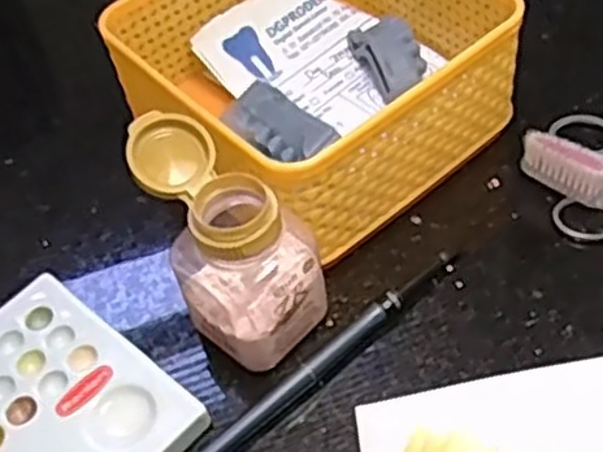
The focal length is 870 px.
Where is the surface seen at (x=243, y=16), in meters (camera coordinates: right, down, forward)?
(-0.026, -0.095, 0.397)

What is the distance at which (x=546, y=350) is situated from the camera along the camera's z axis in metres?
0.313

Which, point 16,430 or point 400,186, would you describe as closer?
point 16,430

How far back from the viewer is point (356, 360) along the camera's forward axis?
32.0cm

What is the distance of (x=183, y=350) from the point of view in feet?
1.089

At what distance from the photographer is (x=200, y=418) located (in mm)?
303

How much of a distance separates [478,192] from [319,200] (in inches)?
3.38

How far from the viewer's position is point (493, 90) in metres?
0.354

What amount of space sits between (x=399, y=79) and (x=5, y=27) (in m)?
0.260

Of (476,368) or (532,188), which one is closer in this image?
(476,368)

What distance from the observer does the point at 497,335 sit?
321mm

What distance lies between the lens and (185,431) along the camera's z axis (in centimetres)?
30.2

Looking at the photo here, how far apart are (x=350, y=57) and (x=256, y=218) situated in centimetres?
14.5

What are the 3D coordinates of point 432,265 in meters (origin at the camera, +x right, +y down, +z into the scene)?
(0.051, 0.015, 0.339)

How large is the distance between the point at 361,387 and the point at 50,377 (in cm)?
11.3

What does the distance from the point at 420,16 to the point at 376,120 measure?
0.113m

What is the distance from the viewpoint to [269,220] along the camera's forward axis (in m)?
0.284

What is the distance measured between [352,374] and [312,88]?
0.141 metres

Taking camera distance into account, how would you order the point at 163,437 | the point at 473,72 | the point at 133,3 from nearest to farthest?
the point at 163,437
the point at 473,72
the point at 133,3

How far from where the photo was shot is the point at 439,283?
33.5 centimetres

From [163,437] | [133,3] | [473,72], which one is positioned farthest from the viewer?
[133,3]

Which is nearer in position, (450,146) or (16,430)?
(16,430)

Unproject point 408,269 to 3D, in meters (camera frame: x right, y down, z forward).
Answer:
(0.042, 0.017, 0.343)
